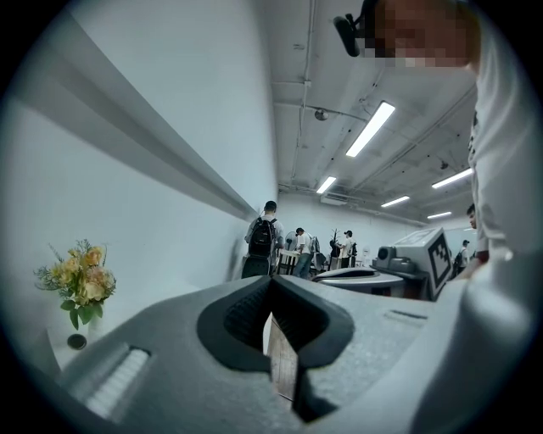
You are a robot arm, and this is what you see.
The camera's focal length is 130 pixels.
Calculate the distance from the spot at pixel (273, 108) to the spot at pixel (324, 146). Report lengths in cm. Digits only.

146.4

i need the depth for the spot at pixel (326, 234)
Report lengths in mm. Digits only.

4473

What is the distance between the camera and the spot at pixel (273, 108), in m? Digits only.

1.623

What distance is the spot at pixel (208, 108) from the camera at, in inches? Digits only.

17.3

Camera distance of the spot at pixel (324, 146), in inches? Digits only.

99.5

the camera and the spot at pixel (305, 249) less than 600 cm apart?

Yes.

